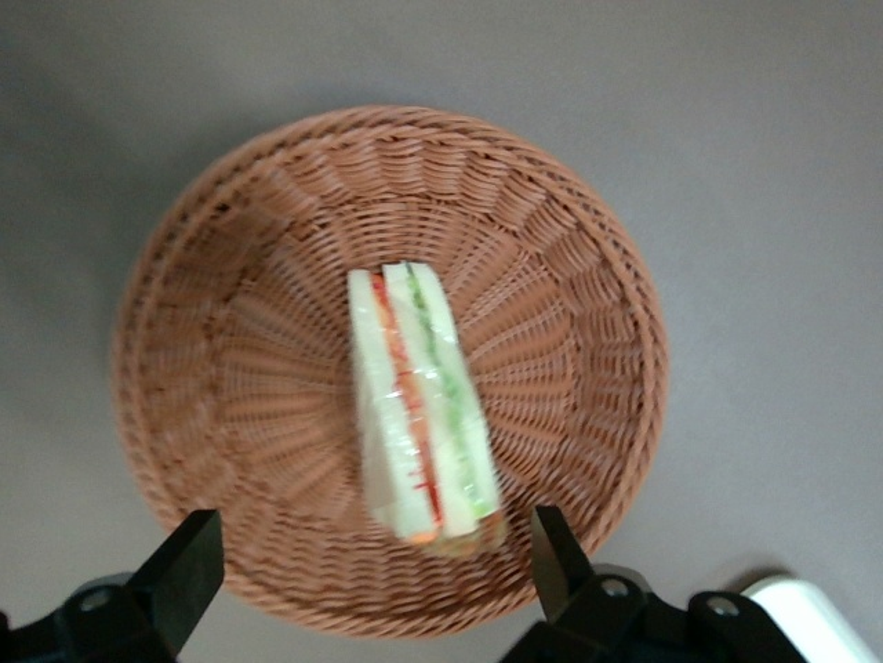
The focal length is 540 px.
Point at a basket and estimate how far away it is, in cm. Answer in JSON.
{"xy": [235, 347], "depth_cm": 31.1}
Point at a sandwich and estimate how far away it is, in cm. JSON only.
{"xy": [414, 408], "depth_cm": 23.9}
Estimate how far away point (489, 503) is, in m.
0.220
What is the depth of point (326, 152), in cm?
25.8
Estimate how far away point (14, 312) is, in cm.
31.4
